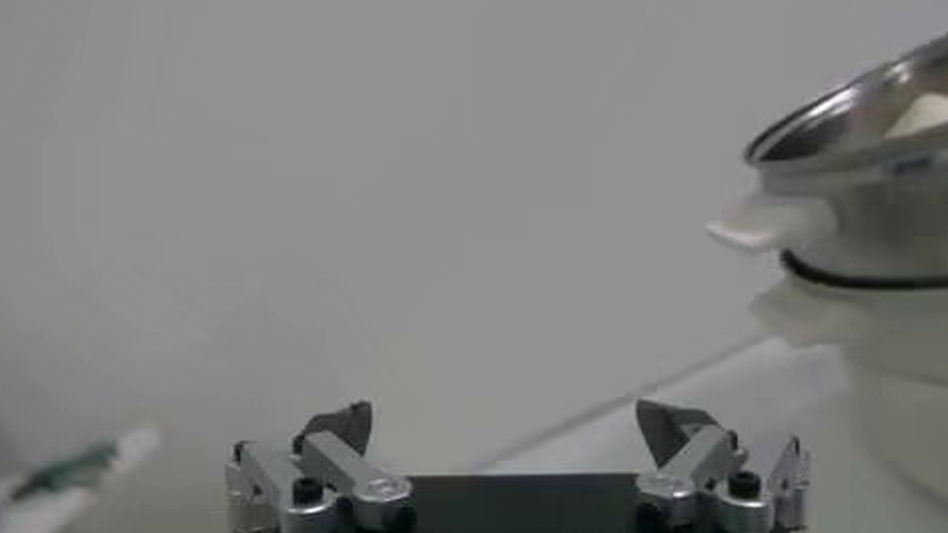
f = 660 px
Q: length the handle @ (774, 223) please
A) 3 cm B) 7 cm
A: B)
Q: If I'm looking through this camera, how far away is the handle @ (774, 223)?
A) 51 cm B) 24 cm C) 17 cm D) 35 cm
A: D)
